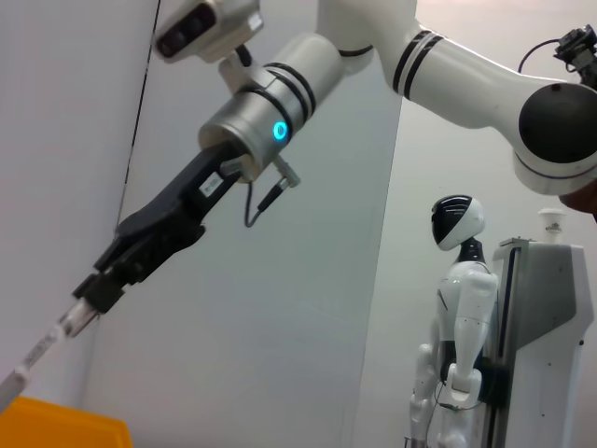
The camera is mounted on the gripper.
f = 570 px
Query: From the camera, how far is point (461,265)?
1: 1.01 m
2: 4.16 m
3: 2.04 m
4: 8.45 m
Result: 3
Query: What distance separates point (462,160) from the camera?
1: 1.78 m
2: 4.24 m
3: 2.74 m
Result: 3
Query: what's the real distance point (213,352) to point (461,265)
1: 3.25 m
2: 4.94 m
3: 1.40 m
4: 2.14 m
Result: 3
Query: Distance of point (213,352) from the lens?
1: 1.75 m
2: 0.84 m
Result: 2
